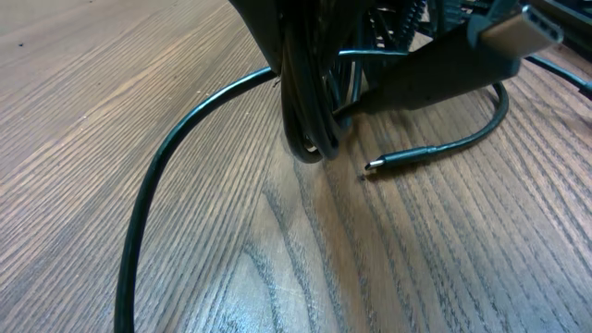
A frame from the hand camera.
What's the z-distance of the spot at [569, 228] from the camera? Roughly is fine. In camera coordinates, the spot at [569, 228] has a depth of 114 mm.
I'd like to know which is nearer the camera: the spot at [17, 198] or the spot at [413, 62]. Of the spot at [17, 198] and the spot at [413, 62], the shallower in depth is the spot at [413, 62].
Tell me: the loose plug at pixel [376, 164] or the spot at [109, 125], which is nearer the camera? Depth-wise, of the loose plug at pixel [376, 164] and the spot at [109, 125], the nearer is the loose plug at pixel [376, 164].
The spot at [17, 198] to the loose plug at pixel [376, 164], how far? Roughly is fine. Between the spot at [17, 198] and the loose plug at pixel [376, 164], the distance is 194 mm.
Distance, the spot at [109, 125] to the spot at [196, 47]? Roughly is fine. distance from the spot at [109, 125] to the spot at [196, 47] is roughly 152 mm
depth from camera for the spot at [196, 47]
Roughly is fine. The scene depth at the spot at [196, 47] is 327 mm.
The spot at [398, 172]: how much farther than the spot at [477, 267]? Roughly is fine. The depth gap between the spot at [477, 267] and the farther spot at [398, 172] is 40 mm.
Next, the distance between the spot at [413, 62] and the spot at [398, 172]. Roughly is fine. The spot at [413, 62] and the spot at [398, 172] sit about 51 mm from each other.
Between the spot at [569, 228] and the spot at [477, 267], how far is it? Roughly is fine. distance from the spot at [477, 267] to the spot at [569, 228] is roughly 42 mm
